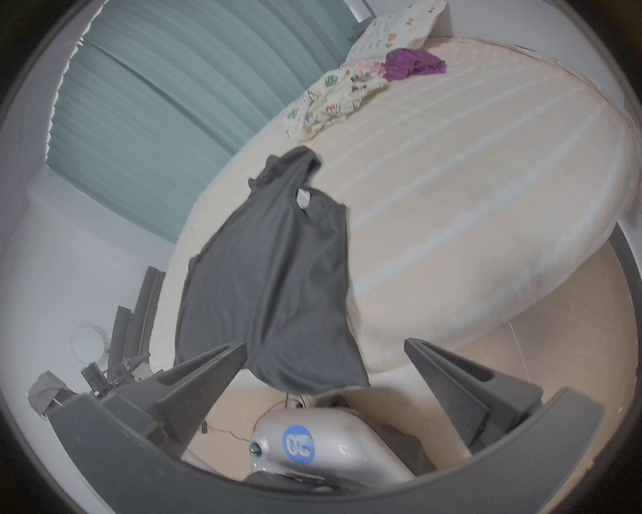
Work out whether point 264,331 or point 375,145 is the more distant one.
Point 375,145
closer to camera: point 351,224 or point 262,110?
Point 351,224
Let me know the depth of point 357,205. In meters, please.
0.225 m
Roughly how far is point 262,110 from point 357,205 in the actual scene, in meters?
1.620 m
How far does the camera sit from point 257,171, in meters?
0.545 m
